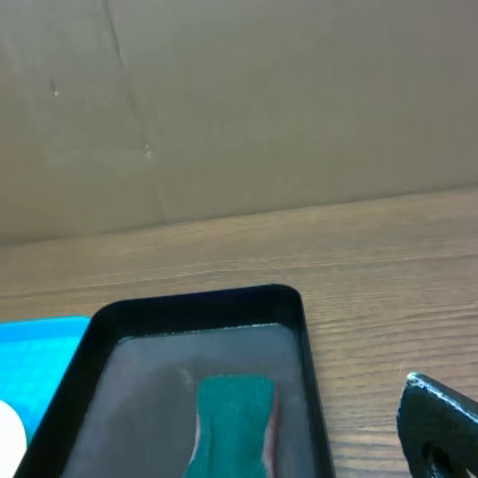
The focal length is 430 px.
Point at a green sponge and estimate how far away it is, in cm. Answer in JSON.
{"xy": [237, 398], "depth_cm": 28.6}
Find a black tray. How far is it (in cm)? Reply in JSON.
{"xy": [162, 340], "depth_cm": 40.3}
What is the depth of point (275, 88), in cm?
53.9
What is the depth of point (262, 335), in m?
0.382
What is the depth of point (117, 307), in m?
0.402
